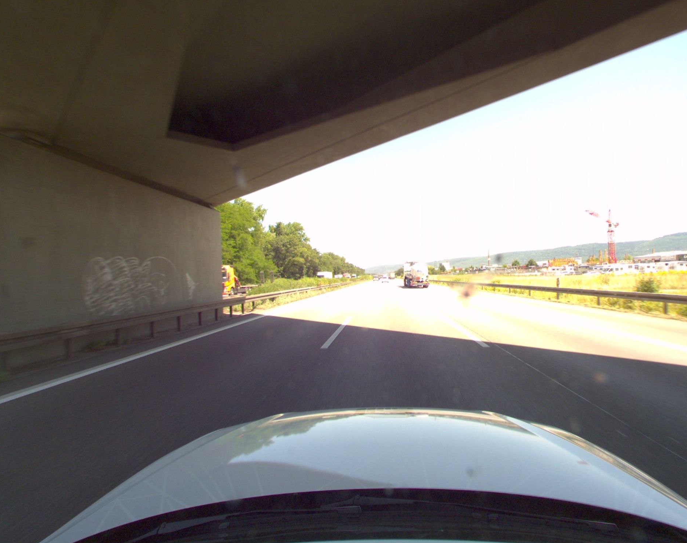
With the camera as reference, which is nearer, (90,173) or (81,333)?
(81,333)

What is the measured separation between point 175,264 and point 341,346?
319 inches

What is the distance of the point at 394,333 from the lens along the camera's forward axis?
934 cm

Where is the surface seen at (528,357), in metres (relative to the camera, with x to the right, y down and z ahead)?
(3.39, 1.55, 6.16)

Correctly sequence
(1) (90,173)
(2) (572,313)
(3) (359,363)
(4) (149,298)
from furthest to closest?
(2) (572,313) > (4) (149,298) > (1) (90,173) > (3) (359,363)

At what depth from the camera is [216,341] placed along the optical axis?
898 centimetres

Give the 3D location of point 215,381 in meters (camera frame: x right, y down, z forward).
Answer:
(-1.86, 1.61, 5.47)

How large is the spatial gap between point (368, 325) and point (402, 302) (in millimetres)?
9788

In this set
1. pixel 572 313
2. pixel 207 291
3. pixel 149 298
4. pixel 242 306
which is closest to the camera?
pixel 149 298

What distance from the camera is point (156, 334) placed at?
36.2 feet

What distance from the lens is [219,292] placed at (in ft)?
53.4

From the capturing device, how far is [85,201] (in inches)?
373

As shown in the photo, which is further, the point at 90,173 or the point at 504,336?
the point at 90,173

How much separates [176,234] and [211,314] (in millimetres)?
3873

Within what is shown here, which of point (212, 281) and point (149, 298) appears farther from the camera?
point (212, 281)

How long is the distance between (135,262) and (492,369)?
10.3m

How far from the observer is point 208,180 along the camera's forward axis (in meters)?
12.5

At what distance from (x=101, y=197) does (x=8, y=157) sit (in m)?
2.33

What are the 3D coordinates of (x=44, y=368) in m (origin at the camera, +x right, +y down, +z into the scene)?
(-5.53, 1.80, 7.25)

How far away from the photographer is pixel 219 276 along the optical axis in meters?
16.3

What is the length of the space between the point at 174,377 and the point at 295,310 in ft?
35.9

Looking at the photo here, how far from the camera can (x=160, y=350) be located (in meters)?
8.03

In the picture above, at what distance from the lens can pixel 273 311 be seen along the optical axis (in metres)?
16.5
